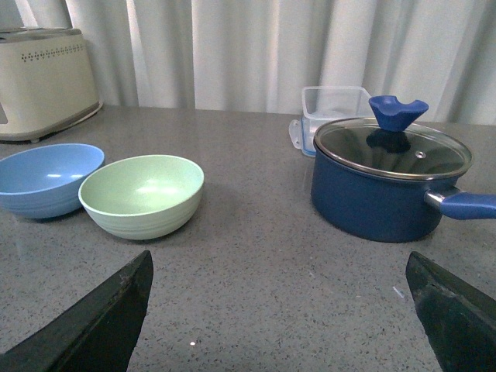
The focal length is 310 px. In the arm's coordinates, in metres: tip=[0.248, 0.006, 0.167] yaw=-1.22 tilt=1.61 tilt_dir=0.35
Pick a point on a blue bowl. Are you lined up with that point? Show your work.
Blue bowl: pixel (42, 178)
Spot straight below the gripper: below the picture
Error right in the picture: about -0.302 m
Error up in the picture: about 0.309 m
Picture right, in the arm's axes = (cos(yaw), sin(yaw)) = (cos(-1.22), sin(-1.22)) = (0.344, -0.939)
Picture up, in the arm's axes = (-sin(yaw), cos(yaw)) = (0.939, 0.344)
Move = error right * picture right + error up * picture up = -0.302 * (0.344, -0.939) + 0.309 * (0.939, 0.344) = (0.186, 0.390) m
New position = tip + move = (0.248, 0.006) + (0.186, 0.390) = (0.434, 0.396) m
Length of the move = sqrt(0.186^2 + 0.390^2) = 0.432 m
Lined up (within 0.02 m)? 0.432 >= 0.02, so no
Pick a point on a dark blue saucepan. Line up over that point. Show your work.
Dark blue saucepan: pixel (383, 185)
Spot straight below the gripper: below the picture
Error right in the picture: about 0.125 m
Error up in the picture: about 0.199 m
Picture right, in the arm's axes = (cos(yaw), sin(yaw)) = (cos(-1.22), sin(-1.22)) = (0.344, -0.939)
Picture up, in the arm's axes = (-sin(yaw), cos(yaw)) = (0.939, 0.344)
Move = error right * picture right + error up * picture up = 0.125 * (0.344, -0.939) + 0.199 * (0.939, 0.344) = (0.230, -0.049) m
New position = tip + move = (0.248, 0.006) + (0.230, -0.049) = (0.478, -0.043) m
Length of the move = sqrt(0.230^2 + (-0.049)^2) = 0.235 m
Already lined up (within 0.02 m)? 0.235 >= 0.02, so no
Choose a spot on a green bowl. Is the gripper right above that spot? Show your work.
Green bowl: pixel (140, 198)
Spot straight below the gripper: below the picture
Error right in the picture: about -0.154 m
Error up in the picture: about 0.276 m
Picture right, in the arm's axes = (cos(yaw), sin(yaw)) = (cos(-1.22), sin(-1.22)) = (0.344, -0.939)
Picture up, in the arm's axes = (-sin(yaw), cos(yaw)) = (0.939, 0.344)
Move = error right * picture right + error up * picture up = -0.154 * (0.344, -0.939) + 0.276 * (0.939, 0.344) = (0.206, 0.240) m
New position = tip + move = (0.248, 0.006) + (0.206, 0.240) = (0.454, 0.246) m
Length of the move = sqrt(0.206^2 + 0.240^2) = 0.316 m
Lined up (within 0.02 m)? 0.316 >= 0.02, so no
